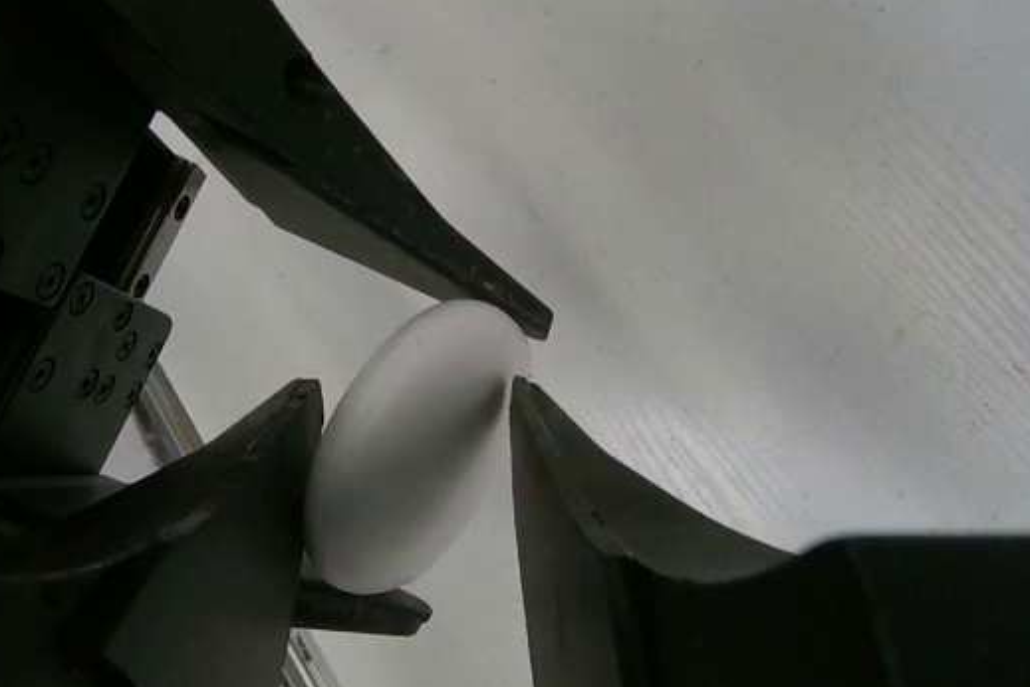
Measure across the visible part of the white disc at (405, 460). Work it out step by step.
Actual span ≈ 5.5 cm
Opposite edges: (341, 589), (483, 305)
Span in pixels = sqrt((483 - 341)^2 + (589 - 305)^2) = 318 px
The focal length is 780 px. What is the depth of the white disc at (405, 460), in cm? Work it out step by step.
Distance from the camera = focal length * actual span / span in pixels = 780 * 5.5 / 318 = 13.5 cm
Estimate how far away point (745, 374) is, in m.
0.273
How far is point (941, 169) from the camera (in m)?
0.244
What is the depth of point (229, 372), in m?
0.392
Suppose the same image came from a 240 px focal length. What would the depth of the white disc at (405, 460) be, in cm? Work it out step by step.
Distance from the camera = focal length * actual span / span in pixels = 240 * 5.5 / 318 = 4.2 cm
